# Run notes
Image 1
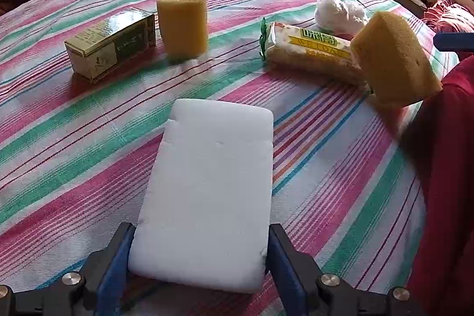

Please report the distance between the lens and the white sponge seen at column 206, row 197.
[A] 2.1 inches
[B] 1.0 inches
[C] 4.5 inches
C

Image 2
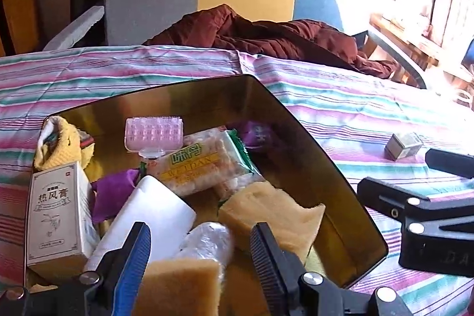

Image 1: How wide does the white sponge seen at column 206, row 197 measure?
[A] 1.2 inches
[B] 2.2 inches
B

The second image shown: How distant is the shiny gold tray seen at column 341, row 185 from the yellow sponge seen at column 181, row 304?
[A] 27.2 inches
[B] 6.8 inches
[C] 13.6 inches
B

